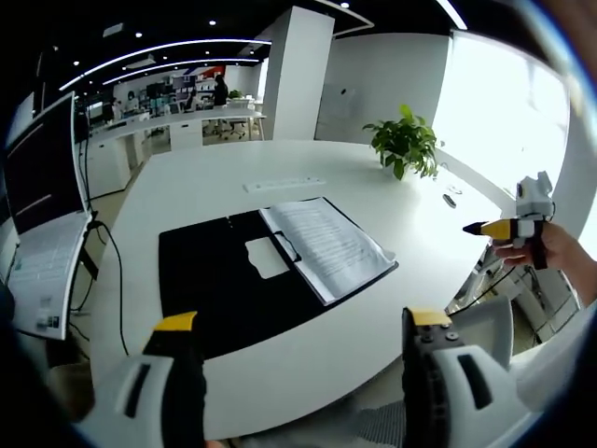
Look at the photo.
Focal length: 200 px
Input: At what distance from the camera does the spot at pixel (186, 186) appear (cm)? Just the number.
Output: 58.3
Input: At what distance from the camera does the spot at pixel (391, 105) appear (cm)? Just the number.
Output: 224.3
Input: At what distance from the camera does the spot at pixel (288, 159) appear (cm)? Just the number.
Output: 88.3
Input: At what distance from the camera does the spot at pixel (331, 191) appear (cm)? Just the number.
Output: 66.5
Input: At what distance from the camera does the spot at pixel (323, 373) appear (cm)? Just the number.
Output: 22.3
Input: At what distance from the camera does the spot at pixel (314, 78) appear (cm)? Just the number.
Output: 243.8
